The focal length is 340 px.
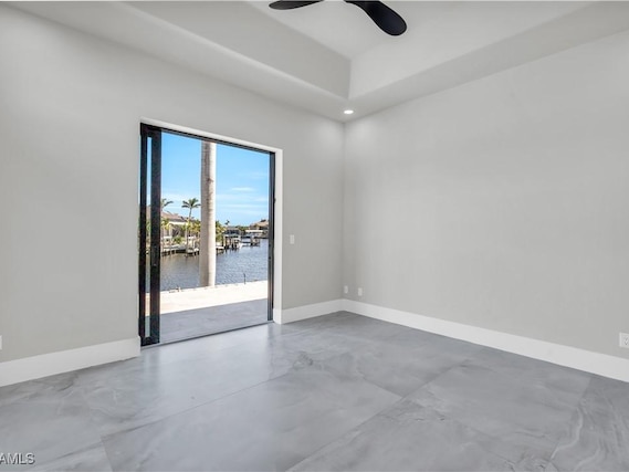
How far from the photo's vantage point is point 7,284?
272cm

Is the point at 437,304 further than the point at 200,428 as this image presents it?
Yes

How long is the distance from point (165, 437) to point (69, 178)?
7.76 feet

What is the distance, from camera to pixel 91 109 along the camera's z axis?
310 centimetres

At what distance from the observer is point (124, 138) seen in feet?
10.8

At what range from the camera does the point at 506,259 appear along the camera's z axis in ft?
12.2

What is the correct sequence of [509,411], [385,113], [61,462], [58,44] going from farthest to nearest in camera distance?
[385,113], [58,44], [509,411], [61,462]

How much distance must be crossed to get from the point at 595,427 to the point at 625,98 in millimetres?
2751

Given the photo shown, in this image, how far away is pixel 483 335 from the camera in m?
3.87

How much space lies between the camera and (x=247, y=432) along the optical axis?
213 cm

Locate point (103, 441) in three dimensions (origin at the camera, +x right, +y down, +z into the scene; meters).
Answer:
(-1.27, 1.24, 2.01)

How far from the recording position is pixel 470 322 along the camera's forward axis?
399 centimetres

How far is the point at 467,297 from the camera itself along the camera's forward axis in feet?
13.2

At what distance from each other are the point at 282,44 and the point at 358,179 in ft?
7.38

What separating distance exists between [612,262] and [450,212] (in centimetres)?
160

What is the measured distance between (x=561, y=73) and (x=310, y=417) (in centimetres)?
390

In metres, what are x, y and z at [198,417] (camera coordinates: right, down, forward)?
(-0.80, 1.24, 2.29)

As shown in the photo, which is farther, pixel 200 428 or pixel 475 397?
pixel 475 397

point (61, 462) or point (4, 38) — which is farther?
point (4, 38)

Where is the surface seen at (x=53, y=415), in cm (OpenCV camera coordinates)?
(-179, 123, 229)

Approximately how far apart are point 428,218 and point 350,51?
7.62 ft

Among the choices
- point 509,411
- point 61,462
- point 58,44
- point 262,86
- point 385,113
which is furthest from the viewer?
point 385,113

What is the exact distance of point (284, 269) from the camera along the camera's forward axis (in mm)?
4672
